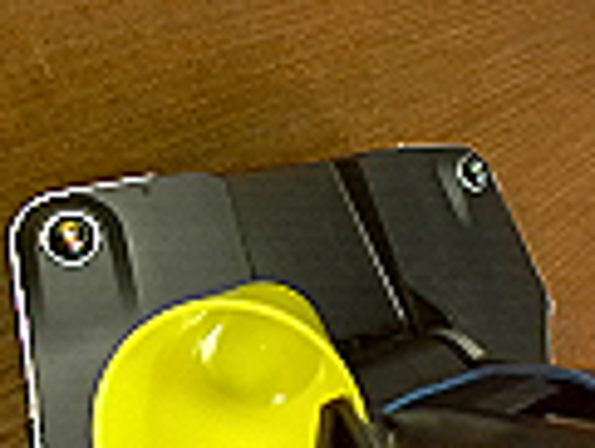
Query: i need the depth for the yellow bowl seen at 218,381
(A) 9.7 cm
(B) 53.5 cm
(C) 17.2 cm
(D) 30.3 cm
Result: (C) 17.2 cm
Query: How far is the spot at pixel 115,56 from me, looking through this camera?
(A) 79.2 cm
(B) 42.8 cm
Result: (A) 79.2 cm
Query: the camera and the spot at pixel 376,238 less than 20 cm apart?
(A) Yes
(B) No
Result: (B) No
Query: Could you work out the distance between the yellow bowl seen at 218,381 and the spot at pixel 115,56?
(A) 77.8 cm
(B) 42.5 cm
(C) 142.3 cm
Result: (A) 77.8 cm
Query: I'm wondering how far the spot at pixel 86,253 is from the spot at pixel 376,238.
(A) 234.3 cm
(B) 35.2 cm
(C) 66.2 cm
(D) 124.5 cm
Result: (B) 35.2 cm
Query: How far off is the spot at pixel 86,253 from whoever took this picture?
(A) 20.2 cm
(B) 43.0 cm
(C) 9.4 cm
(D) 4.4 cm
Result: (B) 43.0 cm
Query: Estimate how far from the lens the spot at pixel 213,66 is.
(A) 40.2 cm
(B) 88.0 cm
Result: (B) 88.0 cm
